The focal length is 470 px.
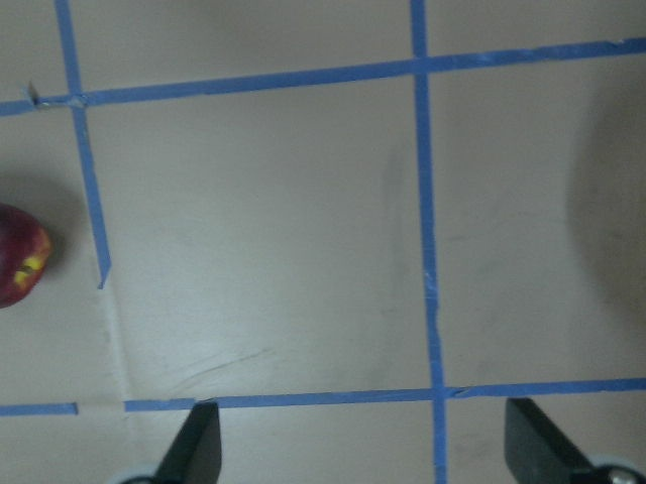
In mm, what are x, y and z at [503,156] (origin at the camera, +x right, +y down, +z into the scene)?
(121, -58, 320)

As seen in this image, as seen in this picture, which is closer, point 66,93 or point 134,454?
point 66,93

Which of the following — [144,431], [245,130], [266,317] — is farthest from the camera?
[144,431]

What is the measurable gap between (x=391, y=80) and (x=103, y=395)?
12.86 inches

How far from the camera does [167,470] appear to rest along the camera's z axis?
11.0 centimetres

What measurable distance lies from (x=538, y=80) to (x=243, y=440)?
34.2cm

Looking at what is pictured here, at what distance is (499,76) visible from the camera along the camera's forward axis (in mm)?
310

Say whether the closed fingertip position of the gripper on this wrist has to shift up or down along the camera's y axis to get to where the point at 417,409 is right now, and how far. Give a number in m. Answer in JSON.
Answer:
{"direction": "down", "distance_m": 0.071}

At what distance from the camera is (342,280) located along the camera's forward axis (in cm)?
34.4

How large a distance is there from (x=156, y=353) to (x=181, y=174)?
14.0cm

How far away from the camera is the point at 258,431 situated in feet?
1.221

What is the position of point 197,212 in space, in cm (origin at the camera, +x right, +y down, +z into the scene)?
(-9.3, -2.2, 34.1)

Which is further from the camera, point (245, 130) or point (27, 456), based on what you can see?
point (27, 456)

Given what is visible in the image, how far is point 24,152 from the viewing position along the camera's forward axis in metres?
0.341

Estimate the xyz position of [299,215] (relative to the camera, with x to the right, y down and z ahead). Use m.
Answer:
(-0.019, -0.019, 0.337)

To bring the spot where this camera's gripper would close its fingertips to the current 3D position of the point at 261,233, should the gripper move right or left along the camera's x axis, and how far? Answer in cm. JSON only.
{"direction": "left", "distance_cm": 5.8}

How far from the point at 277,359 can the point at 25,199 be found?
22.3 centimetres

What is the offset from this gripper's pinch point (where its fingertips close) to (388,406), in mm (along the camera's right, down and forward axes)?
(37, 69, 201)

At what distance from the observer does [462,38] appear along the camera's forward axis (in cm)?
30.7

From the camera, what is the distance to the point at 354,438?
368 mm

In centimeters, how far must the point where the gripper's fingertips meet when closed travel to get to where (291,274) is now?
19.2

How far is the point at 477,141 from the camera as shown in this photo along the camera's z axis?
1.047 ft

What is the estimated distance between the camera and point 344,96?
0.319 m

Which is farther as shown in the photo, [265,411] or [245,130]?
[265,411]

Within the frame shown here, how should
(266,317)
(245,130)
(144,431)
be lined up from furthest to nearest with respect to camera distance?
1. (144,431)
2. (266,317)
3. (245,130)

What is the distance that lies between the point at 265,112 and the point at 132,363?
0.220m

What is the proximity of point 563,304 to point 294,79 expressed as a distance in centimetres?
24.8
